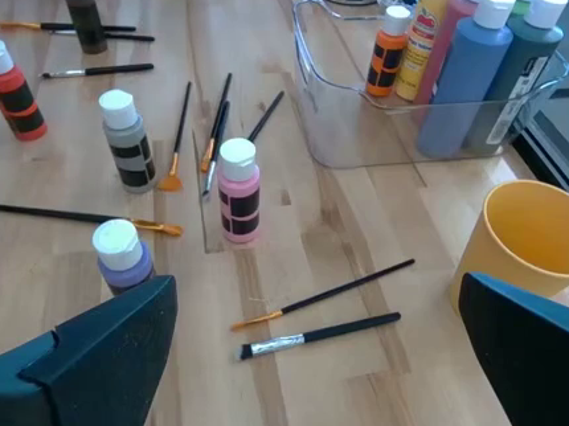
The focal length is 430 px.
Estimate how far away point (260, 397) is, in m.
0.308
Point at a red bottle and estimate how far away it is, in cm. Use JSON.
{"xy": [4, 78], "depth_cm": 39.9}
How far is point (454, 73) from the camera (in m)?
0.396
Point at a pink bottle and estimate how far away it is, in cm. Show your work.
Location: (240, 168)
Edge pixels: (218, 190), (258, 190)
Span in pixels = 258 - 218 = 40 px
Actual span ~ 3.1 cm
Depth = focal length * actual span / span in pixels = 430 * 3.1 / 40 = 33.3 cm
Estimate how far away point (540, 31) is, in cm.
37.2
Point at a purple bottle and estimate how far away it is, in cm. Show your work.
Location: (125, 261)
Edge pixels: (98, 265), (143, 242)
Span in pixels = sqrt((143 - 98)**2 + (265 - 242)**2) = 51 px
Actual span ~ 3.0 cm
Depth = focal length * actual span / span in pixels = 430 * 3.0 / 51 = 25.3 cm
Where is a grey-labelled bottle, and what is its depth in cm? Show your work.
Location: (122, 119)
Edge pixels: (110, 146), (145, 135)
Span in pixels = sqrt((145 - 110)**2 + (146 - 135)**2) = 37 px
Actual span ~ 3.1 cm
Depth = focal length * actual span / span in pixels = 430 * 3.1 / 37 = 36.0 cm
